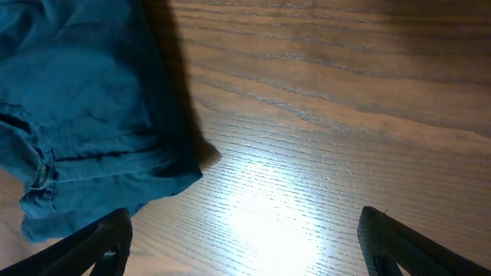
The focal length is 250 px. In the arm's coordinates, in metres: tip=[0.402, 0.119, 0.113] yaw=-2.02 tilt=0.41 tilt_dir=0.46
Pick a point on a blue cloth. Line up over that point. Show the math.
Blue cloth: pixel (96, 152)
Where the gripper would land: (291, 153)
Gap right in the image ≈ -0.157 m
Gap up in the image ≈ -0.001 m
Image right, in the arm's axes = (cos(yaw), sin(yaw)) = (cos(-2.02), sin(-2.02)) = (-0.434, -0.901)
Image up, in the arm's axes = (-sin(yaw), cos(yaw)) = (0.901, -0.434)
Move = gap right * image right + gap up * image up = -0.157 * (-0.434, -0.901) + (-0.001) * (0.901, -0.434) = (0.067, 0.142) m
Goal = tip + move = (0.402, 0.119) + (0.067, 0.142) = (0.469, 0.261) m
Length of the move = sqrt(0.067^2 + 0.142^2) = 0.157 m
Lined up to begin with (within 0.02 m)? 0.157 >= 0.02, so no
